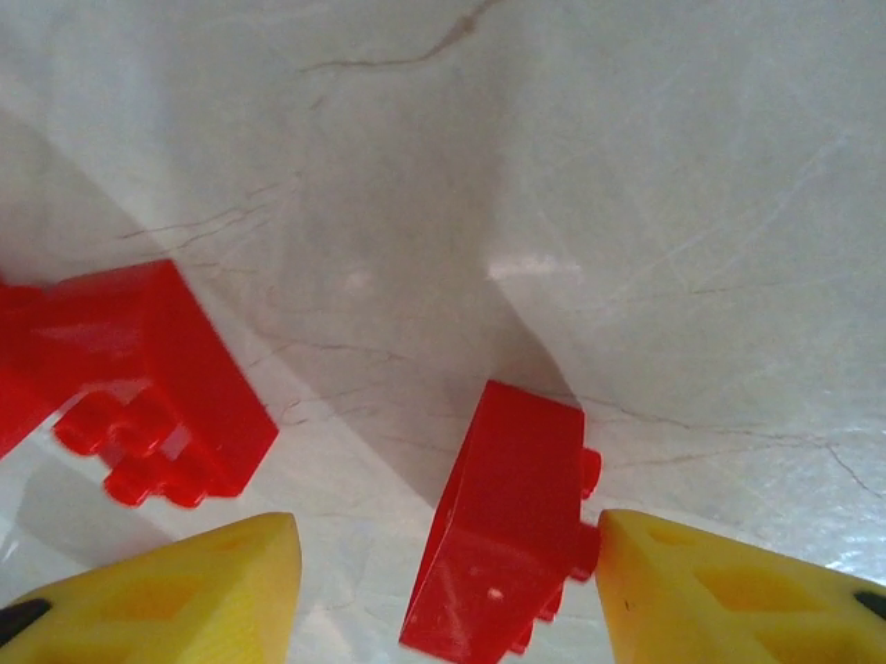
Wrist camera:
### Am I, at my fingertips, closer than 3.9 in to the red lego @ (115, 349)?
yes

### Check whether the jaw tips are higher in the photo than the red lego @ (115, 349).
no

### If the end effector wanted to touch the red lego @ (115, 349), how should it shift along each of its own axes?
2.4 in left / 1.0 in up / 0.7 in forward

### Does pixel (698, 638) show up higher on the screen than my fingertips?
no

